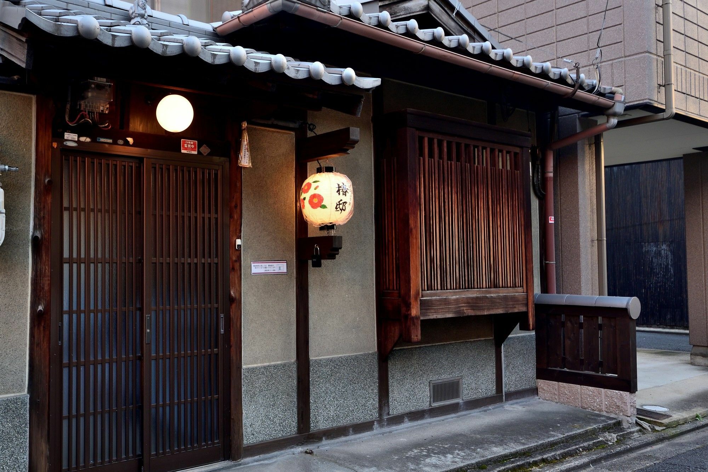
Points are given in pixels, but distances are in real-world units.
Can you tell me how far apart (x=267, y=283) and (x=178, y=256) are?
1.04 metres

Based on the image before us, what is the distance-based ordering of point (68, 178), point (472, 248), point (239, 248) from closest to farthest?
point (68, 178) < point (239, 248) < point (472, 248)

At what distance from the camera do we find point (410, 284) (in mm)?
7441

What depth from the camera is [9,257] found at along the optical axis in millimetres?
5352

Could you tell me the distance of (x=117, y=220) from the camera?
234 inches

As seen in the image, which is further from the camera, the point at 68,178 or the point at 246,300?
the point at 246,300

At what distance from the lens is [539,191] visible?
1016 cm

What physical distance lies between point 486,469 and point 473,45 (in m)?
4.67

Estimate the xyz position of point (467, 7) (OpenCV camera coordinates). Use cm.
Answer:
(226, -456, 1298)

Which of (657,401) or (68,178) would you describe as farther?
(657,401)

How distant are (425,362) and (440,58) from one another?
380 centimetres

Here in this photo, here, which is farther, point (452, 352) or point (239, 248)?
point (452, 352)

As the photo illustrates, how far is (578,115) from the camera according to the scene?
1029cm

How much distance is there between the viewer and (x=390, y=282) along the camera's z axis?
7824 millimetres

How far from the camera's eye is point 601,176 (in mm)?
10742

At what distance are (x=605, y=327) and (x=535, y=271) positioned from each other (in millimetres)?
1589

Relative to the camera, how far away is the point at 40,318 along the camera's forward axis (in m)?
5.44

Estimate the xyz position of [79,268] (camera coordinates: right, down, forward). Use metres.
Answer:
(-2.42, 0.29, 5.72)

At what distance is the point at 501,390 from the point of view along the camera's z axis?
30.5ft

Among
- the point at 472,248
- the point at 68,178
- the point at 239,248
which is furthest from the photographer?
the point at 472,248

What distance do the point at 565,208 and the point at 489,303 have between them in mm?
3134

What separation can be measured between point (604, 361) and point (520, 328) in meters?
1.16

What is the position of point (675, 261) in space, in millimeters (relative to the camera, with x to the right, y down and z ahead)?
(9803, 789, 19797)
